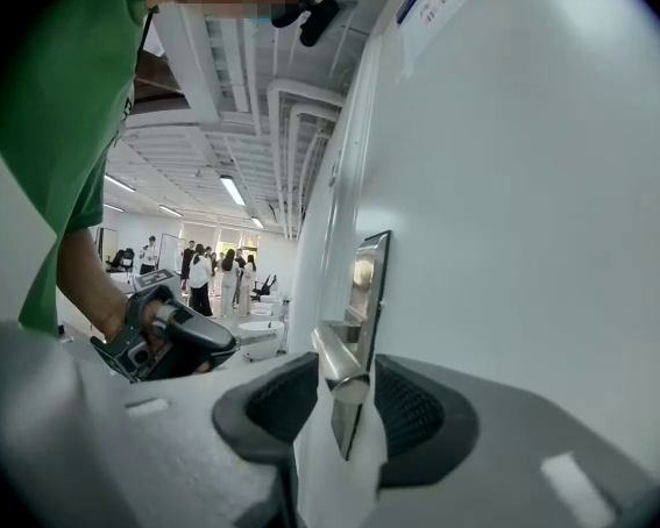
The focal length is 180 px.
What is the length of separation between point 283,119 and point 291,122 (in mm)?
170

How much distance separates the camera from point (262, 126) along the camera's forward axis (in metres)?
1.370

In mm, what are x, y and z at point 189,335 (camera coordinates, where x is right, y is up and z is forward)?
(-141, -70, 144)

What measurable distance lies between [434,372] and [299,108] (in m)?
1.558

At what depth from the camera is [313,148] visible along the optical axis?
1.473m

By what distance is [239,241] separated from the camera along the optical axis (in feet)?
15.130

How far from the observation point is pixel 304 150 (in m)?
1.696

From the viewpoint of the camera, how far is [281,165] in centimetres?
191.7

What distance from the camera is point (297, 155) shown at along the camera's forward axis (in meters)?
1.768

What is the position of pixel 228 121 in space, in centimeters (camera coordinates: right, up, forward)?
(-103.0, 140.8, 135.1)

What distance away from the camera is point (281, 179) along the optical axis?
2.245m

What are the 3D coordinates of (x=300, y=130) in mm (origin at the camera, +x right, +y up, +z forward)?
(-284, 1214, 1383)

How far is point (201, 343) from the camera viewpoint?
14.2 cm

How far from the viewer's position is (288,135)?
142.5 centimetres
